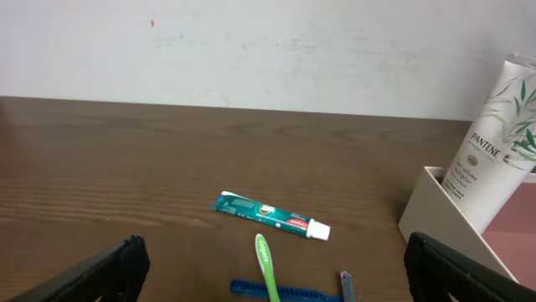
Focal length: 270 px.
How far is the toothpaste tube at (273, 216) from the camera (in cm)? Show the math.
True size ≈ 14.0 cm
Endpoints: (218, 199), (328, 233)
Size in the image = √((328 - 218)² + (233 - 199)²) = 115 px
Distance from the camera = focal length × true size / size in the image = 270 × 14.0 / 115 = 32.9 cm
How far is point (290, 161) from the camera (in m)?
0.45
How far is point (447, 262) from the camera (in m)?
0.07
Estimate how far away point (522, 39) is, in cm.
55.3
